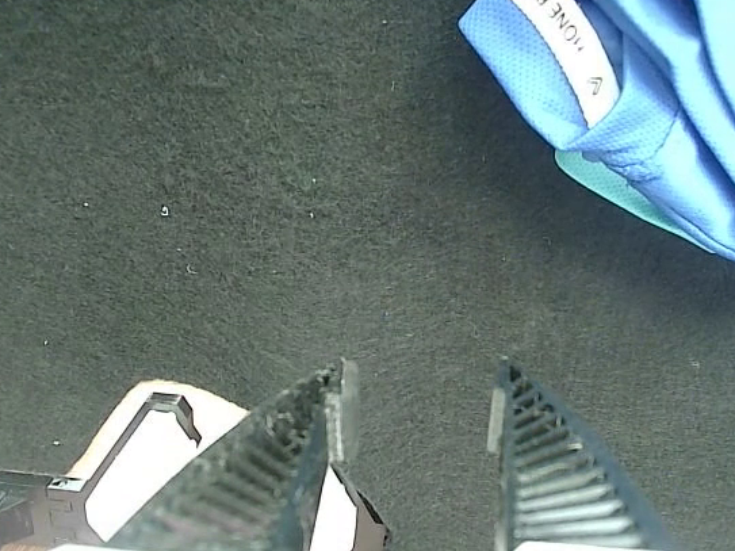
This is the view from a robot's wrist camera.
> What's the camera's distance to the blue shirt at (685, 79)?
0.150 m or so.
> Which has the larger distance to the camera, the spot at pixel (127, 471) or the spot at pixel (295, 276)?
It would be the spot at pixel (127, 471).
> What's the 3D distance the blue shirt at (685, 79) to the spot at pixel (623, 251)?
Just about 0.081 m.
> Which is nearer to the camera, would you say: the spot at pixel (192, 71) or the spot at pixel (703, 20)?
The spot at pixel (703, 20).
> Tell me the distance from the viewpoint to the spot at pixel (272, 117).
That's 0.203 m.
> How far does the camera sit from the spot at pixel (623, 251)?
I'd estimate 0.220 m.
> Please give distance of the spot at pixel (192, 71) from the spot at pixel (295, 276).
About 0.077 m.
> I want to know how far the spot at pixel (83, 148) is from the camera.
Approximately 0.210 m.
